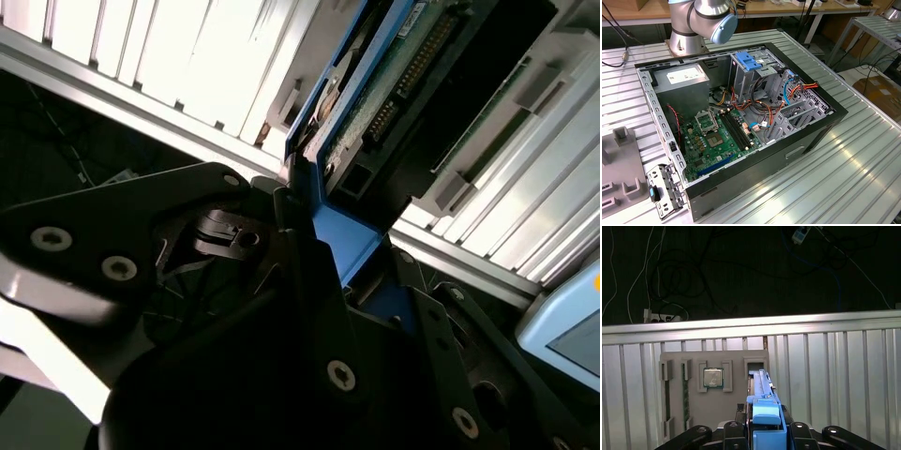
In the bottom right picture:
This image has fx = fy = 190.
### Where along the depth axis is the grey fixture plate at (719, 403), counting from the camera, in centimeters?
Close to 35.0 centimeters.

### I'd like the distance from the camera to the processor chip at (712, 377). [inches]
I'd say 13.3 inches.

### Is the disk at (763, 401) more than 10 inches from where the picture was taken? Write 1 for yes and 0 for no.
0

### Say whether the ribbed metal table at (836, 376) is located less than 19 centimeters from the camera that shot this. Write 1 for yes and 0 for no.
0

